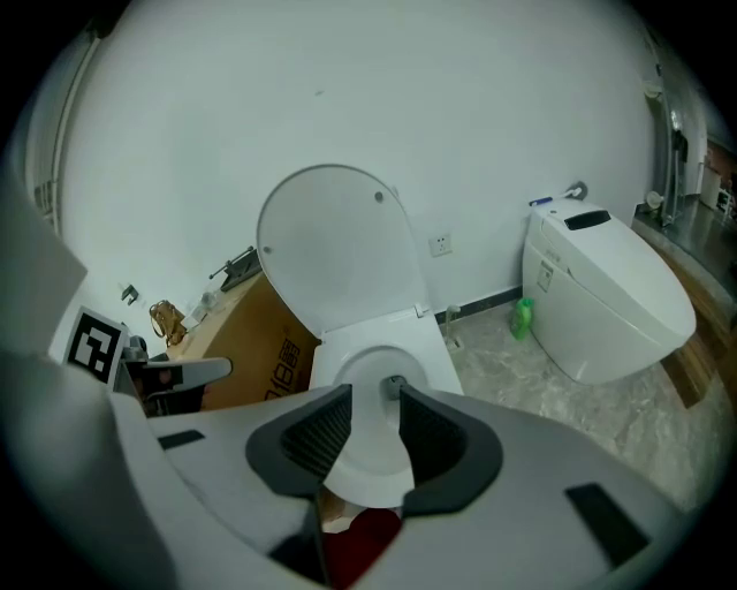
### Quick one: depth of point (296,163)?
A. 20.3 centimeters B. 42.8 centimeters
B. 42.8 centimeters

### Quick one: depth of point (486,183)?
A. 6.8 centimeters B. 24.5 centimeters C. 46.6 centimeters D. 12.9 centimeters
C. 46.6 centimeters

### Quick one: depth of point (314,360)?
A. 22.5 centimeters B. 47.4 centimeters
B. 47.4 centimeters

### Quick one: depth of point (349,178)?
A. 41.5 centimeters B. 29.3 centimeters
B. 29.3 centimeters

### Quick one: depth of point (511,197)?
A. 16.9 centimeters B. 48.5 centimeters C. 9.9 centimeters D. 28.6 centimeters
B. 48.5 centimeters

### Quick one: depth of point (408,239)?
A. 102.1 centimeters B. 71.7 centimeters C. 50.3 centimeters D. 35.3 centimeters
D. 35.3 centimeters

